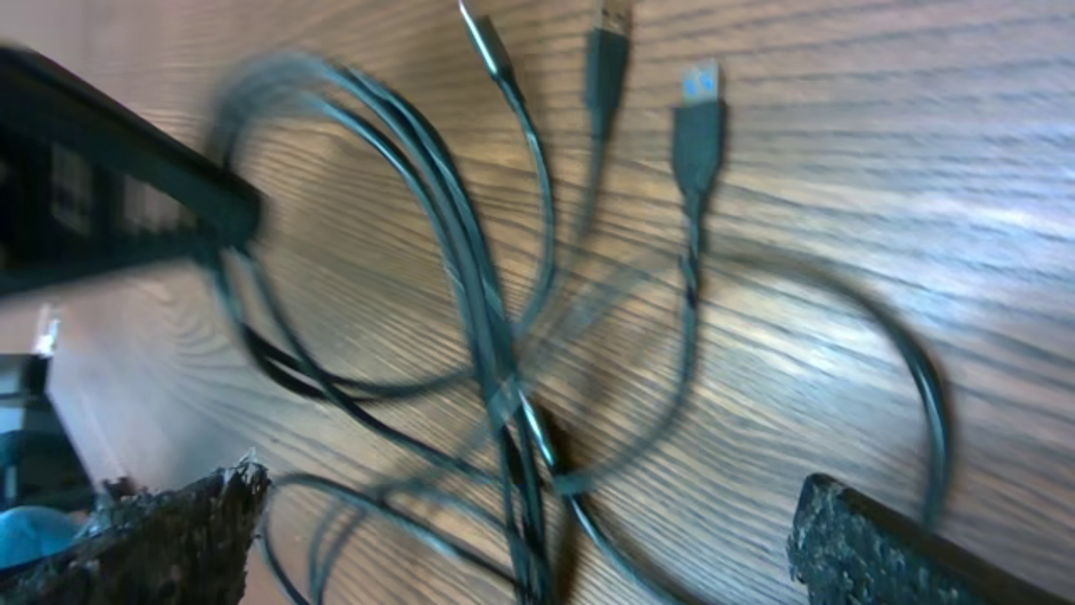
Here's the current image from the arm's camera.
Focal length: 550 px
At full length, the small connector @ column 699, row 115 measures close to 0.05 m.
